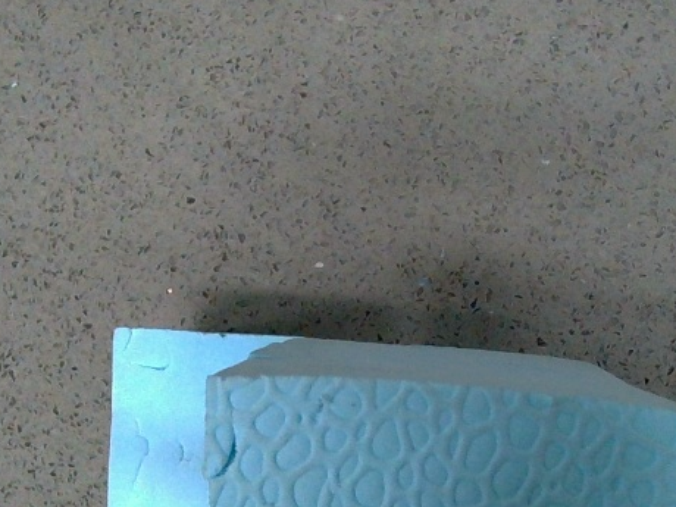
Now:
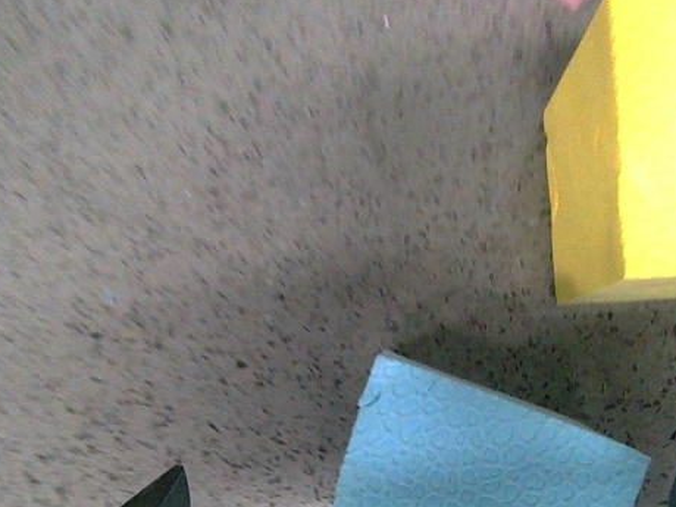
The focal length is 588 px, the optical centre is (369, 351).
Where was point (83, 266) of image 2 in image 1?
[432, 221]
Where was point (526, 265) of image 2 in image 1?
out of view
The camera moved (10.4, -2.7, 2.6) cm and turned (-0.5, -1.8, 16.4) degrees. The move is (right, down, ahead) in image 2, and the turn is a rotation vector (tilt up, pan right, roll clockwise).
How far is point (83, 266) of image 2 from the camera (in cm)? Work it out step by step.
In image 1: (432, 221)
Lens distortion: small
With the camera's turn undone = (432, 221) rotated by (0.5, 1.8, -16.4) degrees = (410, 200)
Disparity in x = 410 - 83 = 327 px
Pixels from centre = 410 - 369 = 41 px
Depth = (focal length * move right - pixels from centre * move ahead) / disparity = (588 * 10.4 - 41 * 2.6) / 327 = (6115.2 - 106.6) / 327 = 6008.6 / 327 = 18.4 cm
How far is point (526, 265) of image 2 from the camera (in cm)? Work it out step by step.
In image 1: out of view, so can't triangulate
Depth by eye ~ 17.0 cm
